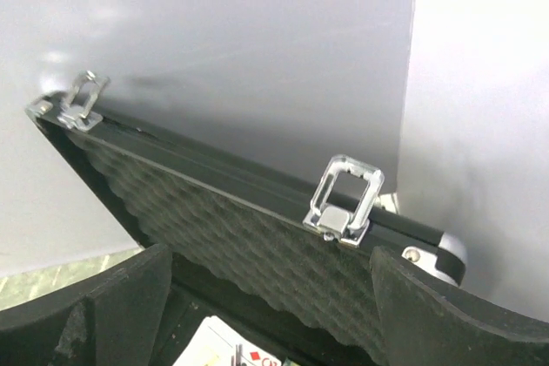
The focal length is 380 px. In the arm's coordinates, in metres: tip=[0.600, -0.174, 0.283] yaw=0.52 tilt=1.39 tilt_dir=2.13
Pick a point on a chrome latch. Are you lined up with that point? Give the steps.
Chrome latch: pixel (342, 224)
Spot straight below the gripper: (330, 348)
Error right in the image ≈ 0.029 m
Error up in the image ≈ 0.020 m
Image right, in the arm's axes = (cos(yaw), sin(yaw)) = (cos(0.52), sin(0.52)) = (0.868, 0.497)
Image up, in the arm's axes = (-sin(yaw), cos(yaw)) = (-0.497, 0.868)
Move = error right × image right + error up × image up = 0.029 × (0.868, 0.497) + 0.020 × (-0.497, 0.868) = (0.015, 0.032) m
Target = tip + move = (0.600, -0.174) + (0.015, 0.032) = (0.615, -0.142) m
Distance to move = √(0.015² + 0.032²) = 0.035 m
Lined up (within 0.02 m)? 0.035 ≥ 0.02, so no
